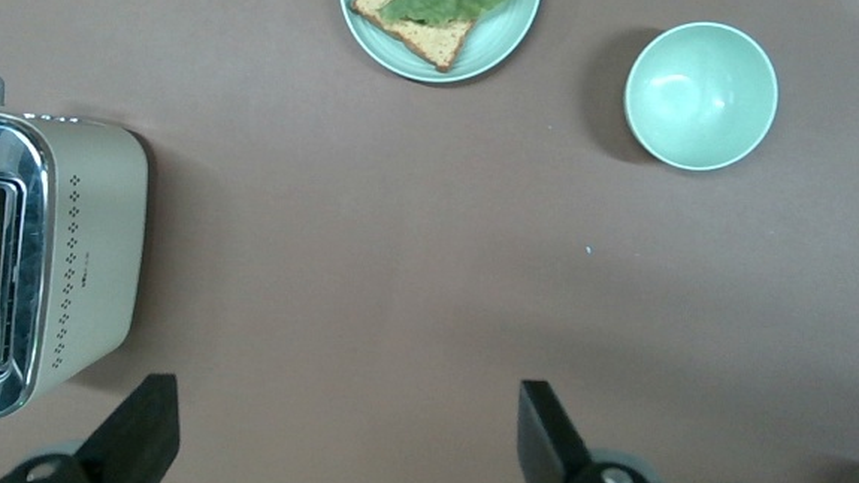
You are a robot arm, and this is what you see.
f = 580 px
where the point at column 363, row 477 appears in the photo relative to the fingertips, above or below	below
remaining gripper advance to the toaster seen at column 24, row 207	0.293 m
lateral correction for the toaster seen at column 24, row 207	left
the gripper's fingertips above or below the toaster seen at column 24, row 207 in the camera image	below
